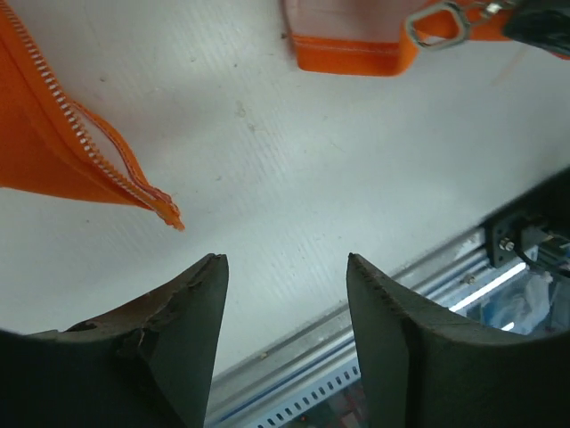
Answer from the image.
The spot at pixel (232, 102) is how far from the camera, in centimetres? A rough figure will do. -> 22 centimetres
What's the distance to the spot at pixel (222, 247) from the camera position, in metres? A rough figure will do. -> 0.27 metres
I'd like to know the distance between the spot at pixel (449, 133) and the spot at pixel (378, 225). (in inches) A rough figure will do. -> 4 inches
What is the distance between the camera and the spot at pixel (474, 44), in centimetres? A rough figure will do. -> 27 centimetres
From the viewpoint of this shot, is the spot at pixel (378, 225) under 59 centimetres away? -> yes
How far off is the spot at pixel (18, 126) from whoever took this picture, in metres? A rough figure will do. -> 0.12 metres
